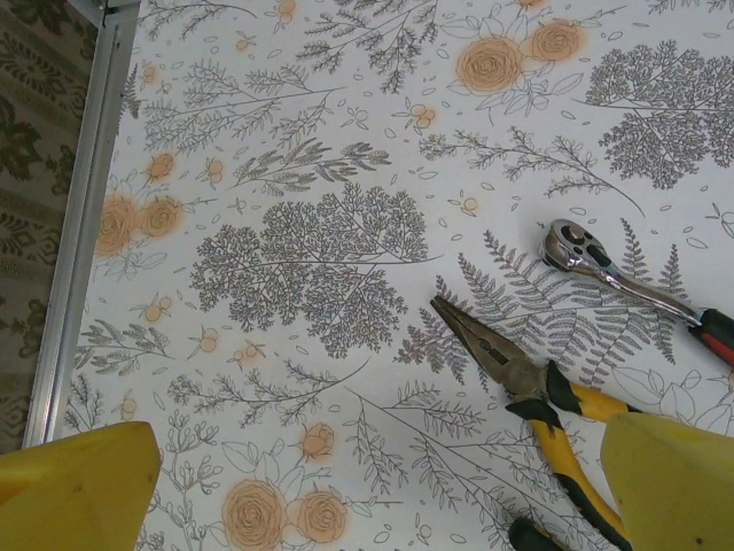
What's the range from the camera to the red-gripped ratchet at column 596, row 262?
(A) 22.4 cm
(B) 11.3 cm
(A)
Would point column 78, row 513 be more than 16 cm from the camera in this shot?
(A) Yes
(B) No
(B)
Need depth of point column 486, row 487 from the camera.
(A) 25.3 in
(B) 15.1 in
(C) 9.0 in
(C)
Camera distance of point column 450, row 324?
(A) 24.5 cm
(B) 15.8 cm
(A)
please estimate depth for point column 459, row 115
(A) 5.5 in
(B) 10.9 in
(B)
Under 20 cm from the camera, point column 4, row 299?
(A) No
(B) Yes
(A)
